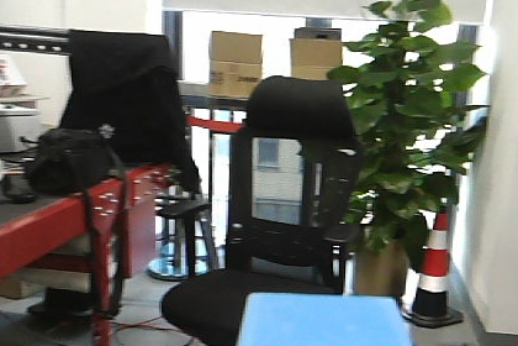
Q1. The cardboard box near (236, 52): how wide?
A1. roughly 0.23 m

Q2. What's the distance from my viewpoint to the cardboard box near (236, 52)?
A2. roughly 2.75 m

